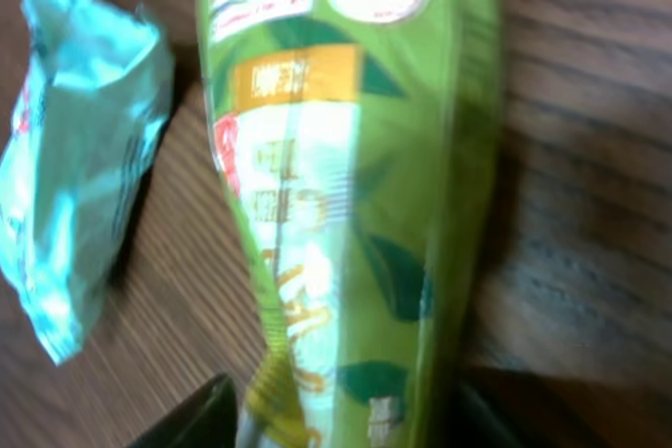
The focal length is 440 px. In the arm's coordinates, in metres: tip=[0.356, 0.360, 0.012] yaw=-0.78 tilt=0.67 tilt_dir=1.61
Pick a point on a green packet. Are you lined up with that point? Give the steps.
Green packet: at (352, 98)
Going straight down, the gripper lands at: (379, 377)
Error right in the image ≈ 0.018 m (measured parallel to the ground, though from here the point appears left of the landing spot)
Error up in the image ≈ 0.054 m
Image right, in the arm's axes = (cos(yaw), sin(yaw)) = (cos(-0.78), sin(-0.78)) = (0.711, -0.703)
Image up, in the arm's axes = (-sin(yaw), cos(yaw)) = (0.703, 0.711)
Move = error right * image right + error up * image up = 0.018 * (0.711, -0.703) + 0.054 * (0.703, 0.711) = (0.051, 0.026) m
Target = tip + move = (0.356, 0.360) + (0.051, 0.026) = (0.407, 0.386) m
Distance to move = sqrt(0.051^2 + 0.026^2) = 0.057 m
Lined up (within 0.02 m)? 0.057 >= 0.02, so no
